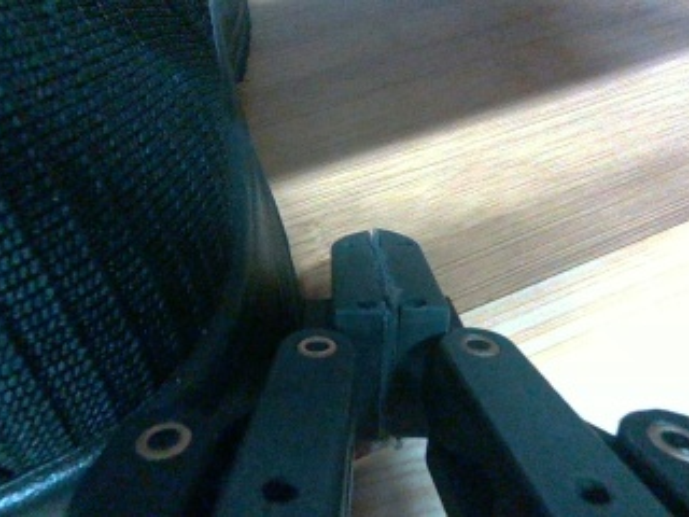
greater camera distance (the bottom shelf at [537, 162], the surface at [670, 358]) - The bottom shelf at [537, 162].
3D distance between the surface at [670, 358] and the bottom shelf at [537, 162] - 0.064 m.
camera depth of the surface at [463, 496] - 0.066 m.
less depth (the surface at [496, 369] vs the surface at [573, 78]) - The surface at [496, 369].
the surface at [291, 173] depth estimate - 0.141 m.
